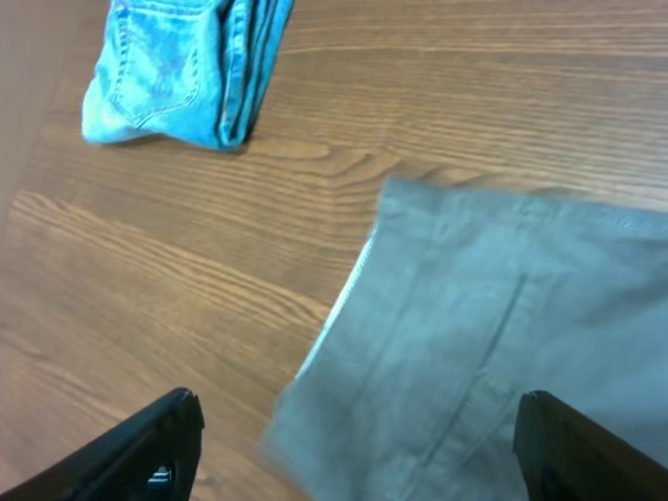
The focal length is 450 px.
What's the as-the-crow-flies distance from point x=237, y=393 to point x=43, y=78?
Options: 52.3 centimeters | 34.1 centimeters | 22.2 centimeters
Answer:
52.3 centimeters
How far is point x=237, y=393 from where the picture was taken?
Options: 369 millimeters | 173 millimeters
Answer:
369 millimeters
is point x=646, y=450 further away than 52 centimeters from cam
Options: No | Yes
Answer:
No
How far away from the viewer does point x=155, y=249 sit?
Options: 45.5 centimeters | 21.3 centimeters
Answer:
45.5 centimeters
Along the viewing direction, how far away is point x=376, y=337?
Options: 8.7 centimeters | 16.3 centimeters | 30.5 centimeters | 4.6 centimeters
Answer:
30.5 centimeters
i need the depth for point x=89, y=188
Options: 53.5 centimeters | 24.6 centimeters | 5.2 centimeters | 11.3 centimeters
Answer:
53.5 centimeters
